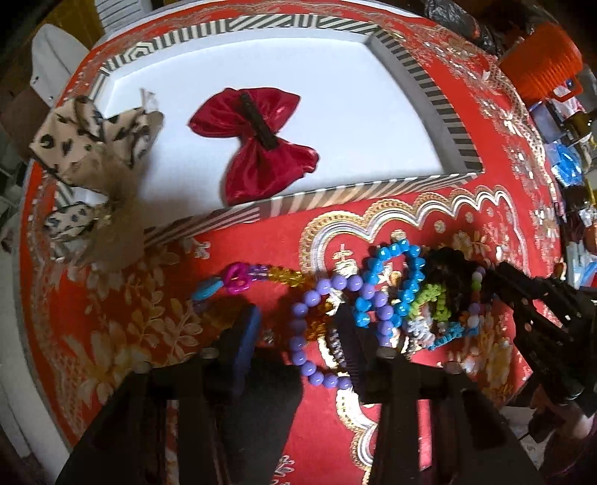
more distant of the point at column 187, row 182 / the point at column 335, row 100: the point at column 335, row 100
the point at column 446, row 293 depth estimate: 14 cm
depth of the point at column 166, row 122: 14 cm
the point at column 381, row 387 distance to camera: 7 cm
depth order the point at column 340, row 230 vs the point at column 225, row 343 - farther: the point at column 340, row 230
